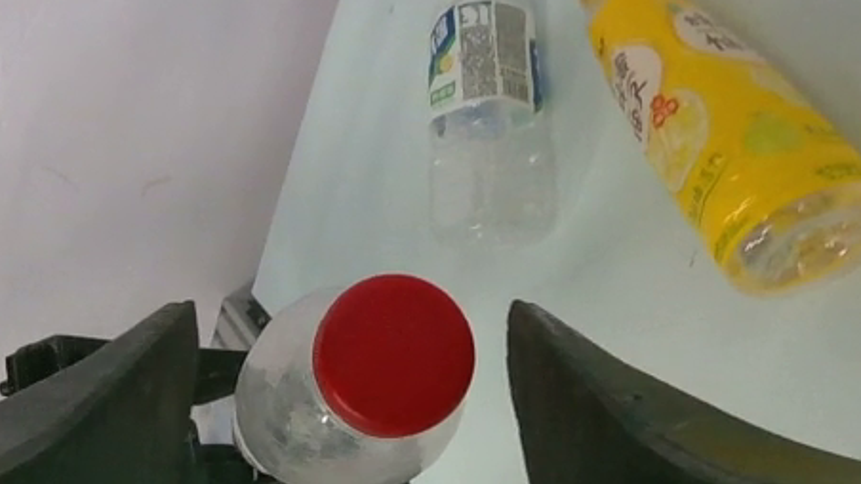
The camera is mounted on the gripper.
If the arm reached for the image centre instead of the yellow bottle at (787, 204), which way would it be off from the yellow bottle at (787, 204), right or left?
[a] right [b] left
[b]
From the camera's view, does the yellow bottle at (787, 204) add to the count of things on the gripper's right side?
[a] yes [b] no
[a]
